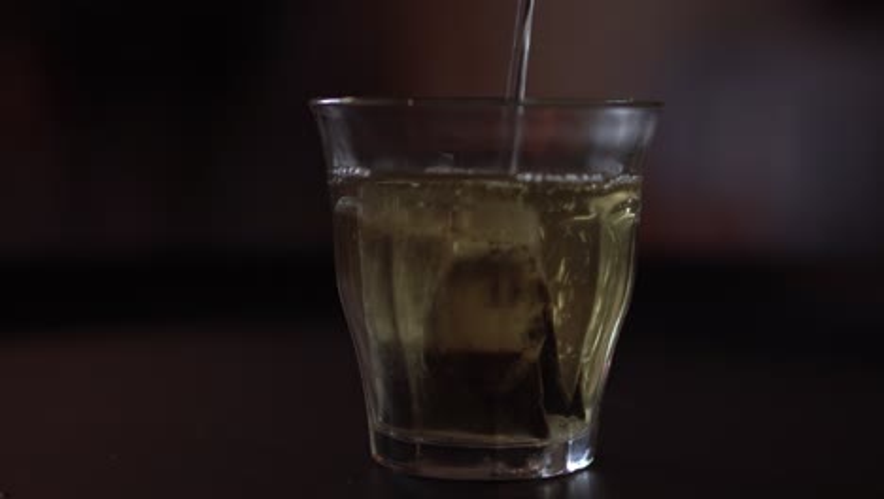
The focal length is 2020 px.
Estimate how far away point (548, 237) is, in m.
0.497
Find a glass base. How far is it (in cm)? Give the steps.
Location: (480, 458)
Endpoints: (373, 456), (592, 460)
Size in pixels = √((592 - 373)² + (460 - 456)²) = 219 px
Physical size ≈ 5.4 cm
Distance = focal length × physical size / size in pixels = 2020 × 5.4 / 219 = 49.8 cm
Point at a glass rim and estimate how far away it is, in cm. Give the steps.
Location: (478, 101)
Endpoints: (308, 101), (660, 104)
Size in pixels = √((660 - 308)² + (104 - 101)²) = 352 px
Physical size ≈ 8.5 cm
Distance = focal length × physical size / size in pixels = 2020 × 8.5 / 352 = 48.8 cm
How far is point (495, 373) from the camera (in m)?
0.495
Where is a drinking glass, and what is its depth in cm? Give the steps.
Location: (484, 273)
Endpoints: (484, 103), (484, 477)
Size in pixels = 477 - 103 = 374 px
Physical size ≈ 9.2 cm
Distance = focal length × physical size / size in pixels = 2020 × 9.2 / 374 = 49.7 cm
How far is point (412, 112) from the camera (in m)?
0.490
